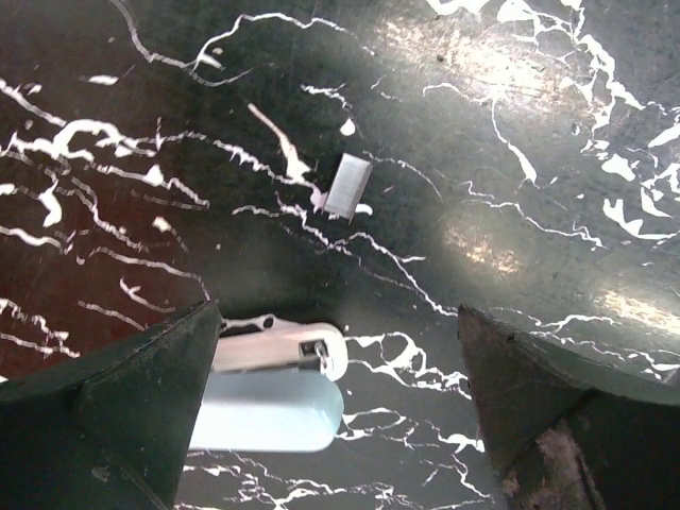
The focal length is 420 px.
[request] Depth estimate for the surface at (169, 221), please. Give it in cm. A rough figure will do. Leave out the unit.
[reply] 18
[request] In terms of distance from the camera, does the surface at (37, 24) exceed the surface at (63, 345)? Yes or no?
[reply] No.
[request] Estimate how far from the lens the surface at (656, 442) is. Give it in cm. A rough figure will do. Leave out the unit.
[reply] 6
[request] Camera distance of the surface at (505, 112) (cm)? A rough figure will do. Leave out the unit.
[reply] 16
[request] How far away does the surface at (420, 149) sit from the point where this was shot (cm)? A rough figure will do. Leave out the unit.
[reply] 17
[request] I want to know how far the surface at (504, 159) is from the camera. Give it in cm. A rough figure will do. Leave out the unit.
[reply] 17
